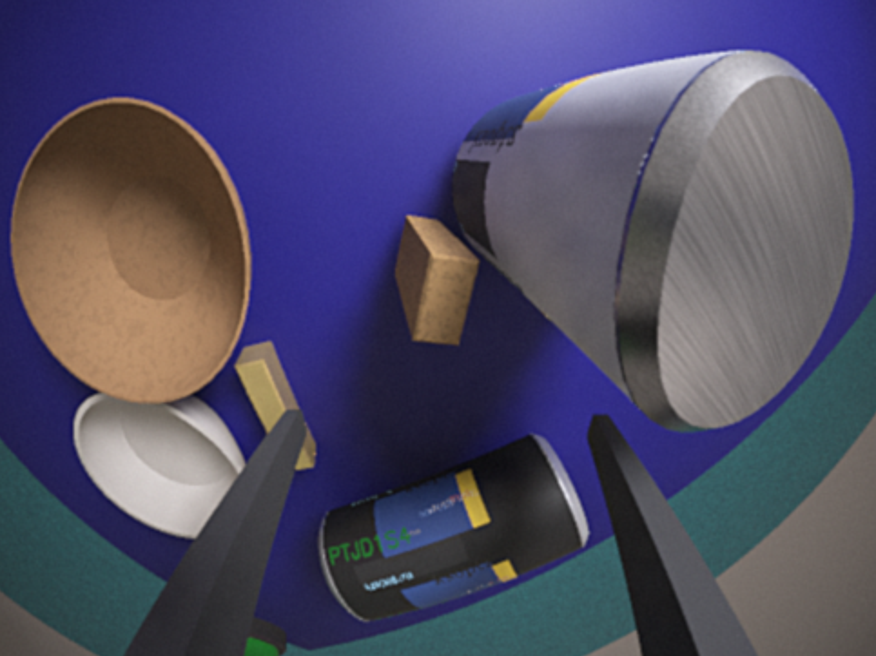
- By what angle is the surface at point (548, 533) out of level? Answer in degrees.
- ~26 degrees
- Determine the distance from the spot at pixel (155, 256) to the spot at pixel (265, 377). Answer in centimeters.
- ~6.7 cm
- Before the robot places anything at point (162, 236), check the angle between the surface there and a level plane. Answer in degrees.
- ~0 degrees
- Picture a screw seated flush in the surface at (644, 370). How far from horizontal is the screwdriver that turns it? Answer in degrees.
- ~45 degrees
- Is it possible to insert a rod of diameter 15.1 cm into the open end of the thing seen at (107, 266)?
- no
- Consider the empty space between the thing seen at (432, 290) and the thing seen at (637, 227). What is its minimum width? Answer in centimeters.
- ~0.7 cm
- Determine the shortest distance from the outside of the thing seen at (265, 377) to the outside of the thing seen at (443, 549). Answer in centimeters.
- ~3.1 cm
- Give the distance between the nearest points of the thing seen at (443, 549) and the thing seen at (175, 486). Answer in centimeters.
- ~3.5 cm
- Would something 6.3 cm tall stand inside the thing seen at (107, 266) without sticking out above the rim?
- no
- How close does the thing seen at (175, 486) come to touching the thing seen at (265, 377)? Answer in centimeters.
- ~1.7 cm
